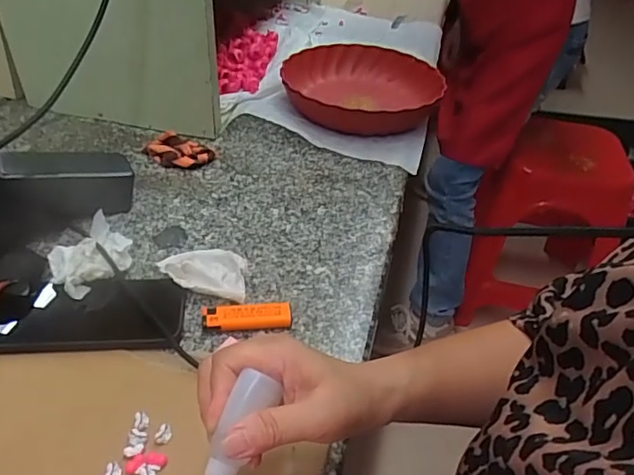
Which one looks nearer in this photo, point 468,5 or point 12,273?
point 12,273

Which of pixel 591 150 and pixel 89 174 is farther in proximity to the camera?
pixel 591 150

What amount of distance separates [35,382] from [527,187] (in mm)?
1138

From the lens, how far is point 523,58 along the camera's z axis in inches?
43.22

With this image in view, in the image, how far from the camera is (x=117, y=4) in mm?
625

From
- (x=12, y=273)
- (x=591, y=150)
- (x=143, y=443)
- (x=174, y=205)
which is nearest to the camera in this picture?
(x=143, y=443)

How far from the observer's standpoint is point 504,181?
48.69 inches

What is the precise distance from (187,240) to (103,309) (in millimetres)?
115

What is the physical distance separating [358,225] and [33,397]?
0.37 meters

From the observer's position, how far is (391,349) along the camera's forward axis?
1375 millimetres

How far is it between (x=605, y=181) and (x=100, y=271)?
122.2 centimetres

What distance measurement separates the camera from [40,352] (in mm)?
438

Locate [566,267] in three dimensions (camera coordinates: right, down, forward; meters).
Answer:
(0.858, 0.102, 1.801)

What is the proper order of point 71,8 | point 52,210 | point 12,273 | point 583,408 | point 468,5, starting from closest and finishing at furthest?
point 583,408 → point 12,273 → point 52,210 → point 71,8 → point 468,5

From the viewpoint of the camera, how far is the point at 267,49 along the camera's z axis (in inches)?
36.09

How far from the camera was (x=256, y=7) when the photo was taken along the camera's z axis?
3.466 feet

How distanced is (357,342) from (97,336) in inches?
9.61

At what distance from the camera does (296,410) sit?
290mm

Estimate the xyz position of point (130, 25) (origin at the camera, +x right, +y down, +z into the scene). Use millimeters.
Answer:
(-228, -260, 642)

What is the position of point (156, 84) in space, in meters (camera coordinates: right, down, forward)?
(-0.210, -0.201, 0.686)

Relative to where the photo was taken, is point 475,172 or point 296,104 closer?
point 296,104

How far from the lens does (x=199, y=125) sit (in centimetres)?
74.3

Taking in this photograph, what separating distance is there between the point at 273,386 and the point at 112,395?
0.18m
